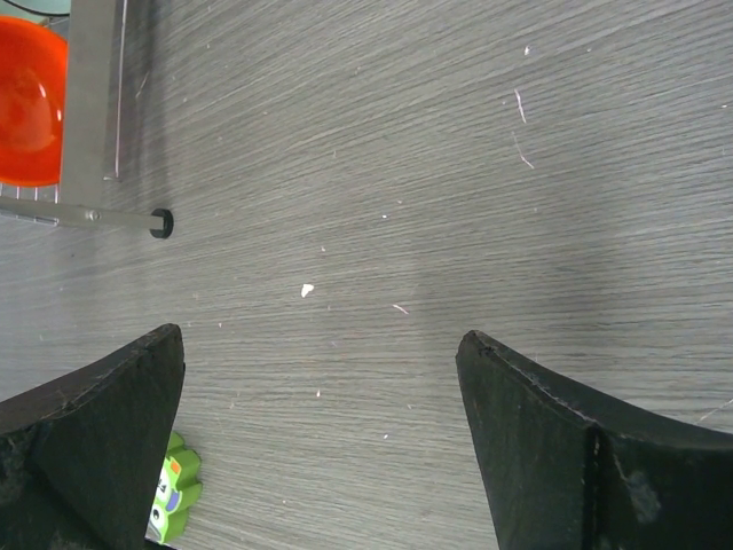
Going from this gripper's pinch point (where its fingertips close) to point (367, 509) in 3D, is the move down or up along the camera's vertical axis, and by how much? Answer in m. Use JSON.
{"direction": "down", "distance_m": 0.111}

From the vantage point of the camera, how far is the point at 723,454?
53mm

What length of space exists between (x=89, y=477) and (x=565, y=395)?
3.53 inches

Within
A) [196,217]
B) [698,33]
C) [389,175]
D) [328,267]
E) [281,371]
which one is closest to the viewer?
[698,33]

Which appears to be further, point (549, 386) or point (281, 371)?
point (281, 371)

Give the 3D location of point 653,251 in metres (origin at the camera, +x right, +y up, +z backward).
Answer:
(0.114, 0.009, -0.205)

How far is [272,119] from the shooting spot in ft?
1.04

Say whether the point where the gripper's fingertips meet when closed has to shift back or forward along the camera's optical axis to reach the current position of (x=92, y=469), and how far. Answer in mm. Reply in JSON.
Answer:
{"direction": "back", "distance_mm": 61}

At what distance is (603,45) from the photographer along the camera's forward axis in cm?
21.5

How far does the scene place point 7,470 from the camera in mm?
64

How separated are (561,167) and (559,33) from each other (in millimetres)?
59

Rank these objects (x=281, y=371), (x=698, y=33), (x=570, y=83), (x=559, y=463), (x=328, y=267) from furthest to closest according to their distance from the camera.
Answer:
1. (x=281, y=371)
2. (x=328, y=267)
3. (x=570, y=83)
4. (x=698, y=33)
5. (x=559, y=463)

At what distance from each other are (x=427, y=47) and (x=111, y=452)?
23.7 centimetres

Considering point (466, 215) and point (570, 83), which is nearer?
point (570, 83)

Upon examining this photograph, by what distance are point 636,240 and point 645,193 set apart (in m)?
0.02

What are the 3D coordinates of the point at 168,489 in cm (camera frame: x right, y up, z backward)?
(-14.2, -15.5, -34.3)

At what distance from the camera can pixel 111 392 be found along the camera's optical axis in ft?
0.31

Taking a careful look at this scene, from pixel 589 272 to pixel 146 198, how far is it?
329 mm

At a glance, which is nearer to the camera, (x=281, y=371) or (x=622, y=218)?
(x=622, y=218)

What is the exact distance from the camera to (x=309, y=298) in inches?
11.77

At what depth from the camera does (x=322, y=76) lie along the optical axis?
0.966 feet

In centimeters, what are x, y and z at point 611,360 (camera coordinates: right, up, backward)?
(10.1, -3.6, -21.3)

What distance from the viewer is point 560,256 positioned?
223mm

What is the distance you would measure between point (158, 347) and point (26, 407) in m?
0.04

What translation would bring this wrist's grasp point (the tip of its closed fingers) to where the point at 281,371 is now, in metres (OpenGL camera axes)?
(-0.040, -0.042, -0.163)

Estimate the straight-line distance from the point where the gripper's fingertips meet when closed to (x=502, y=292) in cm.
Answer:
11.8

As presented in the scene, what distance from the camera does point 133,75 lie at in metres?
0.40
